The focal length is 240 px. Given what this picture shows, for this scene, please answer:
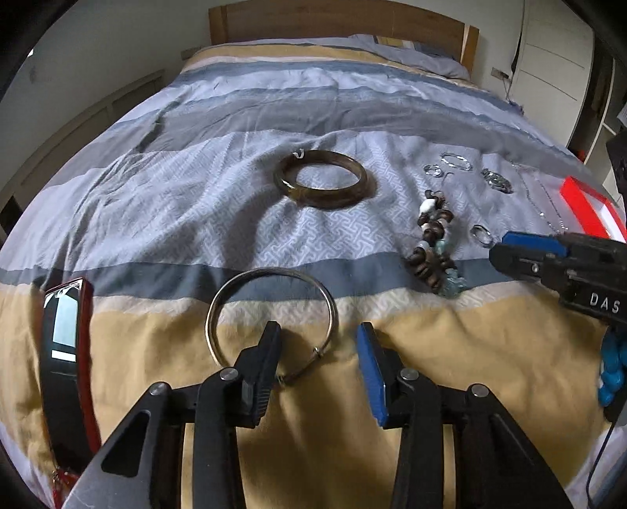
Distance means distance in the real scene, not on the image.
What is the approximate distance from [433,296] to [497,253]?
67 millimetres

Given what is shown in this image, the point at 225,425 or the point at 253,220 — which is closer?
the point at 225,425

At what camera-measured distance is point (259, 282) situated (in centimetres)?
13.2

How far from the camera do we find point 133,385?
0.294 feet

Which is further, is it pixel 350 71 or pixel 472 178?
pixel 350 71

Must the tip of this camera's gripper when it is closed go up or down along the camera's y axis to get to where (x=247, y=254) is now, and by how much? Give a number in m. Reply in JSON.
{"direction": "up", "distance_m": 0.042}

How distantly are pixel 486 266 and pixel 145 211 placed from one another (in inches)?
10.41

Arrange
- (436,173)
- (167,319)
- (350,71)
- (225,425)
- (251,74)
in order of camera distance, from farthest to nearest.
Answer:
(350,71) → (251,74) → (436,173) → (167,319) → (225,425)

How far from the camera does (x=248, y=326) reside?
4.60 inches

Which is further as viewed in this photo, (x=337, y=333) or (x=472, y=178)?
(x=472, y=178)

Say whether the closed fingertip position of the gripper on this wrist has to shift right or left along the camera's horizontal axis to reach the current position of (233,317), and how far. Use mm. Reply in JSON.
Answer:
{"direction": "left", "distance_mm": 44}

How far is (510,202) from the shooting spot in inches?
7.45

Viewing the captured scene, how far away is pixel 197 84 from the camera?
1.728ft

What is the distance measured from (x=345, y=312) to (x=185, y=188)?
0.16 metres

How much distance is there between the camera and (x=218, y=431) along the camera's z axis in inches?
1.96

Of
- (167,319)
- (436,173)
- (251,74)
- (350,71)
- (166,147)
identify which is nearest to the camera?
(167,319)

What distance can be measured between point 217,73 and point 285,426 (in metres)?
1.05

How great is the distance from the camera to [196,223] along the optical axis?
14.6cm

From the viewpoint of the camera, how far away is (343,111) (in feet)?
0.96

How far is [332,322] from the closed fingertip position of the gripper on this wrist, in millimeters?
16

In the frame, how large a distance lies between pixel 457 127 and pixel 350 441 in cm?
43.8

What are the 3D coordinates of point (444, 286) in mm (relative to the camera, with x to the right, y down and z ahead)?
(76, 12, 132)

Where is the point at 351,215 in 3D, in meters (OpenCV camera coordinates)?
(0.022, -0.034, 0.159)

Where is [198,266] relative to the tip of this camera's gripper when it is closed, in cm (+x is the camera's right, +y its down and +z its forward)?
(-7.3, -3.5, 0.3)

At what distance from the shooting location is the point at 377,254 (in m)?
0.14

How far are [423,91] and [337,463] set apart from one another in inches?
30.17

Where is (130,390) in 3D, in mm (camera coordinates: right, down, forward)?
(-102, 67, 88)
